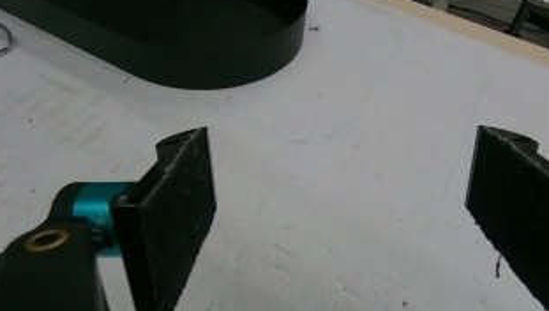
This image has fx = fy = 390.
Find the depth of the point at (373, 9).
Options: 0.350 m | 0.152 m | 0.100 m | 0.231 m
0.350 m
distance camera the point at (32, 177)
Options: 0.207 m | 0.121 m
0.207 m
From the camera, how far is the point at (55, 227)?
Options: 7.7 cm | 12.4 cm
7.7 cm
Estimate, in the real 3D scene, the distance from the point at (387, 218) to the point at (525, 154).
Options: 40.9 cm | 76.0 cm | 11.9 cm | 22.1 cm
11.9 cm
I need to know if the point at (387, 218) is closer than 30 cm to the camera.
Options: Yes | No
Yes
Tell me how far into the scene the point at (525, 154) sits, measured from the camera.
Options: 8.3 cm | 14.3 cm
8.3 cm
